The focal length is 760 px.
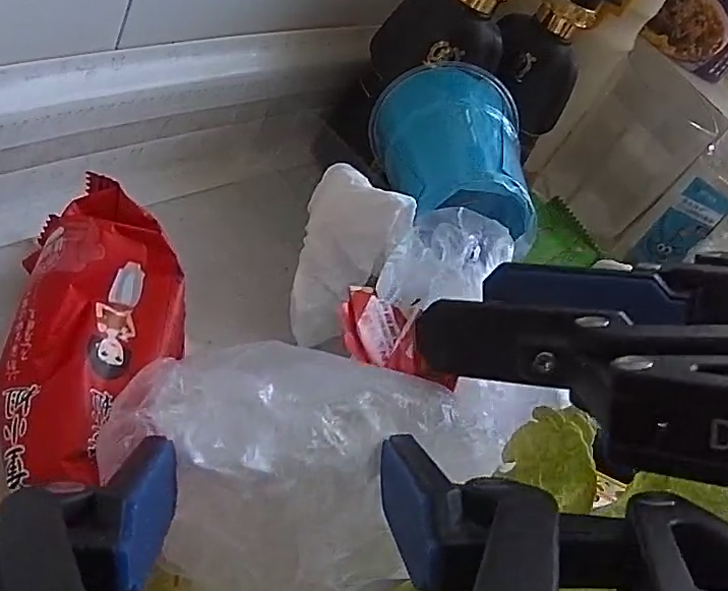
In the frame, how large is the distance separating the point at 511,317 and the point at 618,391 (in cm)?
4.6

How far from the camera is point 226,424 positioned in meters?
0.15

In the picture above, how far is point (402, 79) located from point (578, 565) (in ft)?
0.91

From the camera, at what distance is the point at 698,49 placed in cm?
44.5

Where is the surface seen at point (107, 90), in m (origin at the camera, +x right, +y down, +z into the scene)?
(-0.097, -0.079, 0.268)

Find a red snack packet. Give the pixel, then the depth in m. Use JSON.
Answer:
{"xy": [92, 350], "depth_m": 0.195}

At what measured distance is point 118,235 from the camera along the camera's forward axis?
0.21m

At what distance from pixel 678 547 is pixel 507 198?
22.0 centimetres

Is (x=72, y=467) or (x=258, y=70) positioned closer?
(x=72, y=467)

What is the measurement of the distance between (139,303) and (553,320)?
0.12 meters

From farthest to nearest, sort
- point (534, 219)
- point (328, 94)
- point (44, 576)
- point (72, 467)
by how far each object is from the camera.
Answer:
point (328, 94), point (534, 219), point (72, 467), point (44, 576)

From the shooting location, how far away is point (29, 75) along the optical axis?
0.24 meters

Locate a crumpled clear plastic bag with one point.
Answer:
(275, 431)

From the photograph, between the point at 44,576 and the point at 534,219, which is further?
the point at 534,219

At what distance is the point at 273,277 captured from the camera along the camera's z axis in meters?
0.32

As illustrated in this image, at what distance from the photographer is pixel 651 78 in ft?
1.49

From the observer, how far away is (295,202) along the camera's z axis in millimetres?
362

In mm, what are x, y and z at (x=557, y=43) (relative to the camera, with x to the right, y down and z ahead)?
(101, -127, 360)

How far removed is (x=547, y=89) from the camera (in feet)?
1.21
